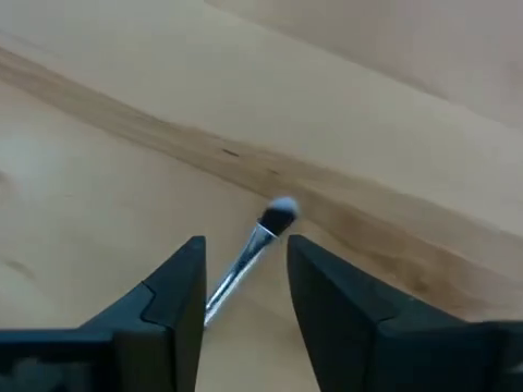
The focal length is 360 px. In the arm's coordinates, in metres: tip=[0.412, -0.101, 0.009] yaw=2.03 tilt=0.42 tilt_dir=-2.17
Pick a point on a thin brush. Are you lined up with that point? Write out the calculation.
Thin brush: pixel (256, 245)
Spot straight below the gripper: (258, 246)
Error right in the picture ≈ 0.000 m
Error up in the picture ≈ 0.000 m
Picture right, in the arm's axes = (cos(yaw), sin(yaw)) = (cos(2.03), sin(2.03)) = (-0.443, 0.896)
Picture up, in the arm's axes = (-sin(yaw), cos(yaw)) = (-0.896, -0.443)
Move = error right × picture right + error up × picture up = 0.000 × (-0.443, 0.896) + 0.000 × (-0.896, -0.443) = (0.000, 0.000) m
Target = tip + move = (0.412, -0.101) + (0.000, 0.000) = (0.412, -0.101) m
Length of the move = √(0.000² + 0.000²) = 0.000 m
Lined up (within 0.02 m)? 0.000 < 0.02, so yes
